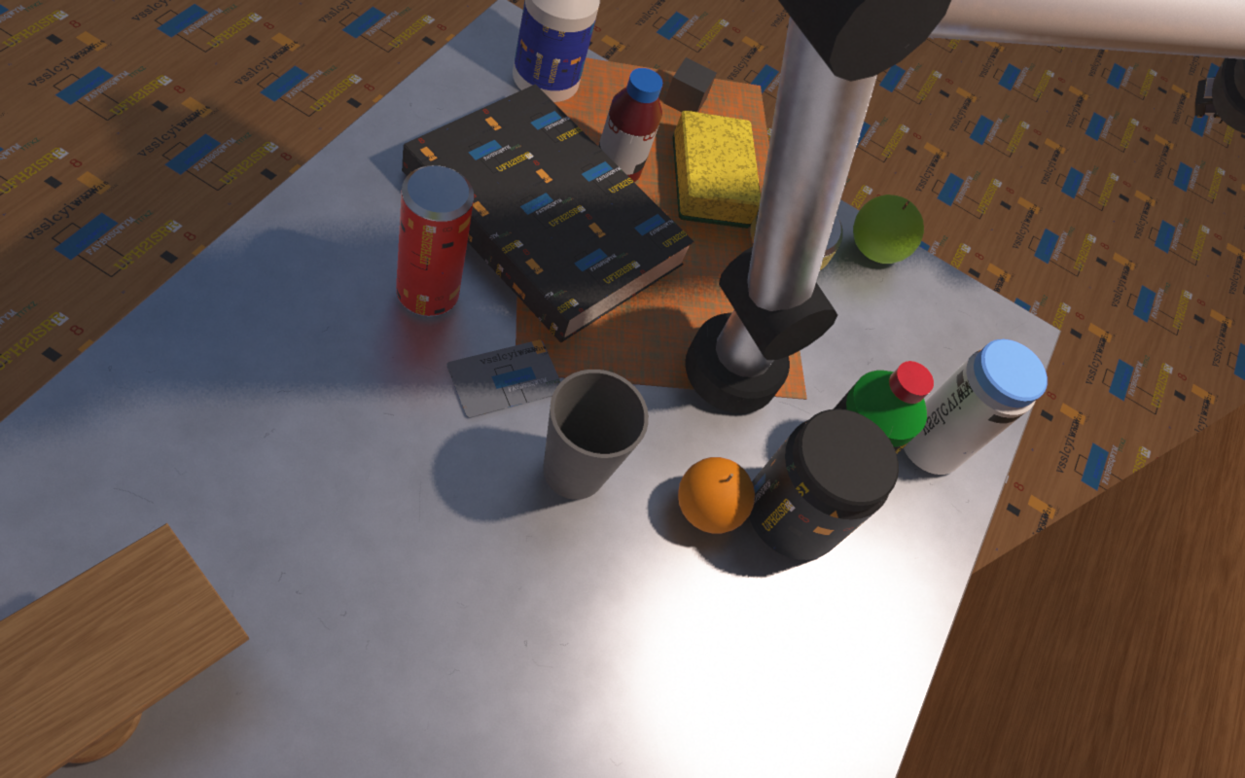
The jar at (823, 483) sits 69.2 centimeters from the camera.
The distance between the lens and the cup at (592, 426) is 76.3 centimeters.
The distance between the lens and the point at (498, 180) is 86.2 centimeters.
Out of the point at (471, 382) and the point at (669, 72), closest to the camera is the point at (471, 382).
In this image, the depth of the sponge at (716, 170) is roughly 92.7 centimeters.
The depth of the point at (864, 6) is 42.3 centimeters.
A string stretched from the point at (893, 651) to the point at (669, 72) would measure 63.4 centimeters.
